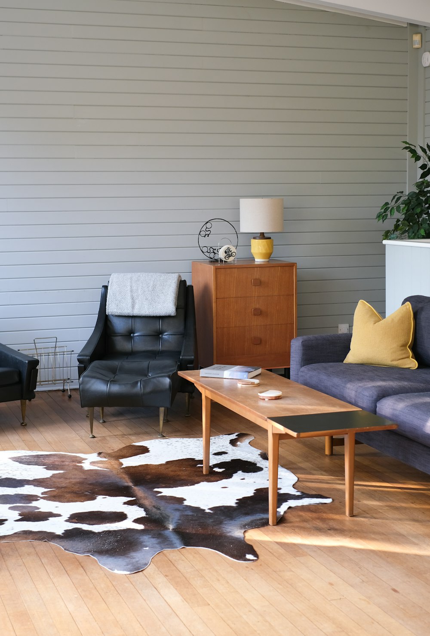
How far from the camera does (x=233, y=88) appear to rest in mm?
5988

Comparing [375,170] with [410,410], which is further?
[375,170]

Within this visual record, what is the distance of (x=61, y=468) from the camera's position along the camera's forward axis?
12.7 ft

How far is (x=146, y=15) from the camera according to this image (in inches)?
224

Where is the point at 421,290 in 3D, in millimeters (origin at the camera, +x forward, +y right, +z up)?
(5395, 1604, 217)

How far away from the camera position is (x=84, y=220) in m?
5.74

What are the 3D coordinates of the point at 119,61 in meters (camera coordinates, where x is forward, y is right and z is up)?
(5.68, -0.78, 2.09)

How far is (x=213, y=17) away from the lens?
588 centimetres

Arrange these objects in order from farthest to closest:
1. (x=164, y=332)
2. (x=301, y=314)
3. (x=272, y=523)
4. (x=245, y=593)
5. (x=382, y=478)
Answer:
(x=301, y=314)
(x=164, y=332)
(x=382, y=478)
(x=272, y=523)
(x=245, y=593)

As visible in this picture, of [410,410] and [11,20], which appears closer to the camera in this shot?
[410,410]

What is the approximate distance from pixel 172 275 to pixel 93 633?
11.1 ft

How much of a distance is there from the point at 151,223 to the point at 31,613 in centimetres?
393

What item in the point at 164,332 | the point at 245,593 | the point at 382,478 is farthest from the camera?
the point at 164,332

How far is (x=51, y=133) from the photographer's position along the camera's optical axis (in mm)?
5582

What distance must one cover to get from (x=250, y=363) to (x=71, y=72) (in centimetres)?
274

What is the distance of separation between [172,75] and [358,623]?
186 inches

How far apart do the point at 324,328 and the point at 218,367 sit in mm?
2727

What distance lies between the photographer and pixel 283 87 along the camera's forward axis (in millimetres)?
6133

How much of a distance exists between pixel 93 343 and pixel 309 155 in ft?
8.82

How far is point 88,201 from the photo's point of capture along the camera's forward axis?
5.73 m

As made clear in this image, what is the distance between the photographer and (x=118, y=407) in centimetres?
532

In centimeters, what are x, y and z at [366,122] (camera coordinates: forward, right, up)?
(641, 140, 180)

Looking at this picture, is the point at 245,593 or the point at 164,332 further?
the point at 164,332
